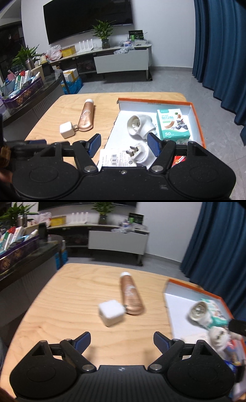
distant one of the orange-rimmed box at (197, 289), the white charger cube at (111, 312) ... The orange-rimmed box.
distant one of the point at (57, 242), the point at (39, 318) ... The point at (57, 242).
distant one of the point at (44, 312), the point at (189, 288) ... The point at (189, 288).
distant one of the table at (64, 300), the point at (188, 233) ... The point at (188, 233).
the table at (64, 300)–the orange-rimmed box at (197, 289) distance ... 14 inches.
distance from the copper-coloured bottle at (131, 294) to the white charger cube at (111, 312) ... 3 inches.
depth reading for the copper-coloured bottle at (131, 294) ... 10 inches.
